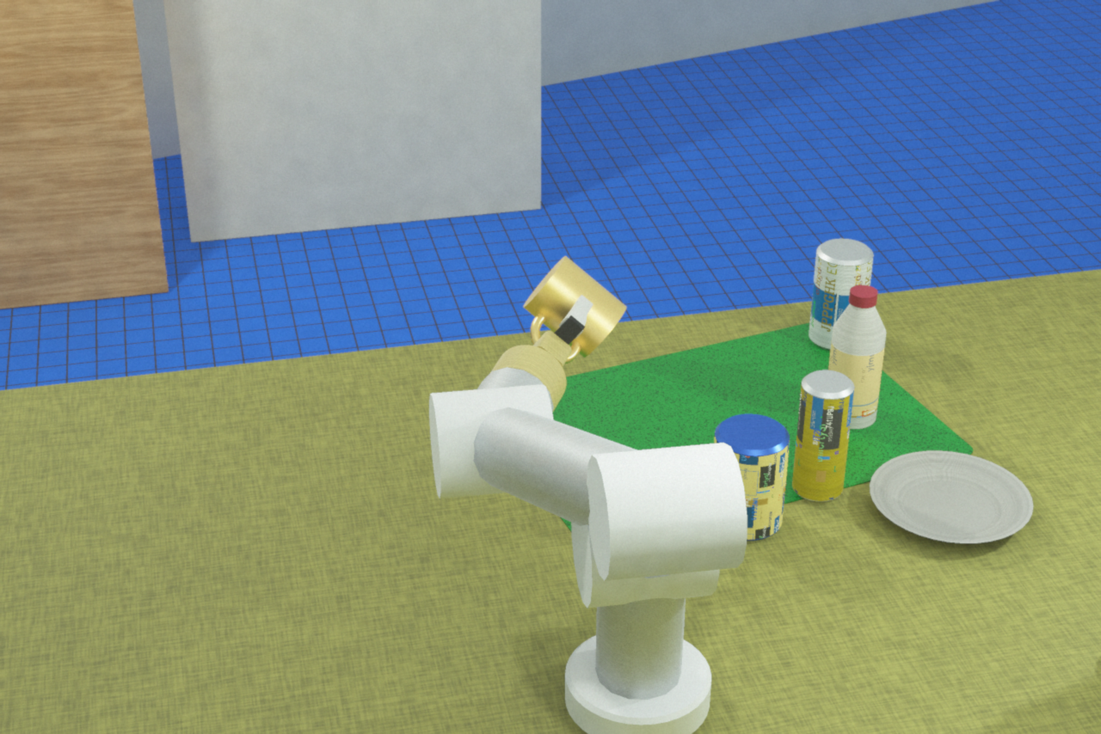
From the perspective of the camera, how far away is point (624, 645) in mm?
1450

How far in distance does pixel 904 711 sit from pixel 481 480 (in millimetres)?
428

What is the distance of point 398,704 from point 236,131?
2.253m

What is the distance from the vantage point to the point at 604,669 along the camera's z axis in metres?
1.482

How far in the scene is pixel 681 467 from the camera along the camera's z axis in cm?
130.8

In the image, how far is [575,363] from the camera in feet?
6.668

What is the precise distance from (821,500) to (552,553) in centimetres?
29.2

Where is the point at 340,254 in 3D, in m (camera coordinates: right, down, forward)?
(-0.445, -0.237, 3.630)

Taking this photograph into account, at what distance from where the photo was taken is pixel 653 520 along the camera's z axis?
4.230 ft

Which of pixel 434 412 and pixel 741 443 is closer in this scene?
pixel 434 412

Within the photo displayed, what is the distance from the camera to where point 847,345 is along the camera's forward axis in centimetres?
185.9

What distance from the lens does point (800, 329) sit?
210.1 centimetres

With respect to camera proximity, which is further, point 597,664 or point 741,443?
point 741,443

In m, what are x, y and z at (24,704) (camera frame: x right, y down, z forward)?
(-0.466, 0.299, 1.519)

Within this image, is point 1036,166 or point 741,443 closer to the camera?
point 741,443

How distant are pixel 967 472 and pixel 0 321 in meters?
2.191

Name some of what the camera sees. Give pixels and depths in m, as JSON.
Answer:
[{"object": "bottle", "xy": [860, 352], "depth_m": 1.858}, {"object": "can", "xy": [822, 436], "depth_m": 1.740}]

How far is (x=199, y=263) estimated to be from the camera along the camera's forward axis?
359.4 centimetres
